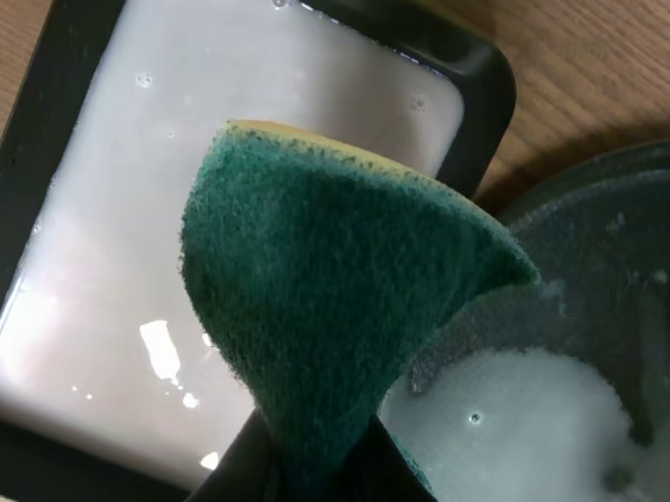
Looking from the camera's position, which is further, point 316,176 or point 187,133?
point 187,133

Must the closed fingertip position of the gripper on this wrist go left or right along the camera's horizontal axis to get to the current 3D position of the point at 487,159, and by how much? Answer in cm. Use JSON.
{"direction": "right", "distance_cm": 7.2}

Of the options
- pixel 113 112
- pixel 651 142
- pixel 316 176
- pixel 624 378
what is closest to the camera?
pixel 316 176

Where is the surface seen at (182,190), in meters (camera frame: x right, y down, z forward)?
(-0.076, -0.030, 0.223)

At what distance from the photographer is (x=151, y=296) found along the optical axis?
0.228 meters

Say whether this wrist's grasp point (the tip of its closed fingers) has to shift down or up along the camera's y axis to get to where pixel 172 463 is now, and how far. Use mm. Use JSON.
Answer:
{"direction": "down", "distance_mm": 82}

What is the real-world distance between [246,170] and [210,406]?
0.205 m

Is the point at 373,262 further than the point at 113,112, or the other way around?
the point at 113,112

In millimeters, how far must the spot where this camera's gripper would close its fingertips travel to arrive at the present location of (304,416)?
28

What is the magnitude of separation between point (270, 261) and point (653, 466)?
0.313 metres

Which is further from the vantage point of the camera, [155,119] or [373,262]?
[155,119]

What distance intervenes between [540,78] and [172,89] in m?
0.187

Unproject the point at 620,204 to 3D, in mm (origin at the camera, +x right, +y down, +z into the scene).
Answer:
(152, -25, 247)

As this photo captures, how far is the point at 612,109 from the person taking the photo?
0.245 m

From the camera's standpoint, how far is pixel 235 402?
0.791 ft

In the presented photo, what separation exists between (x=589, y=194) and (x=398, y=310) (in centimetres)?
21.9

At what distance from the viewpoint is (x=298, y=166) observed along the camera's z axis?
66 mm

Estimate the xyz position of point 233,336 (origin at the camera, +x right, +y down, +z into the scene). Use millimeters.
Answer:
(-16, 13, 69)

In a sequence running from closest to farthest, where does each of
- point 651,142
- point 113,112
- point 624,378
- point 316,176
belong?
1. point 316,176
2. point 113,112
3. point 651,142
4. point 624,378

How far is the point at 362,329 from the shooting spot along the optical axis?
0.221 feet

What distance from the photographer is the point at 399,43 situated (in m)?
0.219

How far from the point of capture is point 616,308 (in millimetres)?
257

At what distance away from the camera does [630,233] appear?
0.251m

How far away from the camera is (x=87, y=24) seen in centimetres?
18.9

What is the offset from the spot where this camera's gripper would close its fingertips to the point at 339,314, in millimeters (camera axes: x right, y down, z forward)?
(6, -25, -28)

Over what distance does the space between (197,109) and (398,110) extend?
9.9 cm
